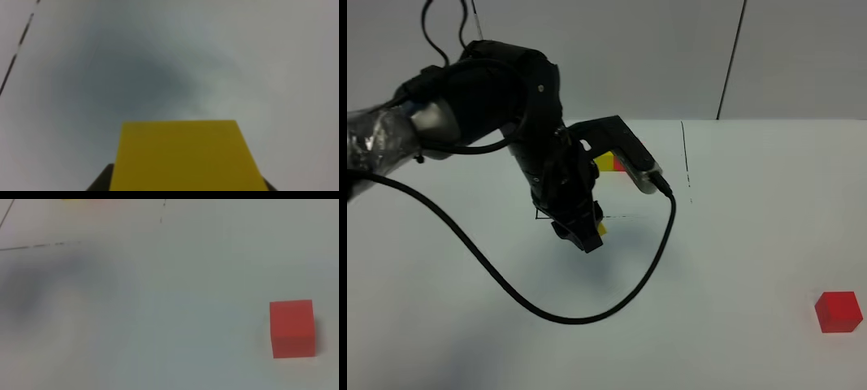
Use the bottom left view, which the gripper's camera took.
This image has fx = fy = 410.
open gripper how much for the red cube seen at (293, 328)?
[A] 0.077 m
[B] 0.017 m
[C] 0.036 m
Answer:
C
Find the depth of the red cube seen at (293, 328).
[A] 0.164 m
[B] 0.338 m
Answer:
B
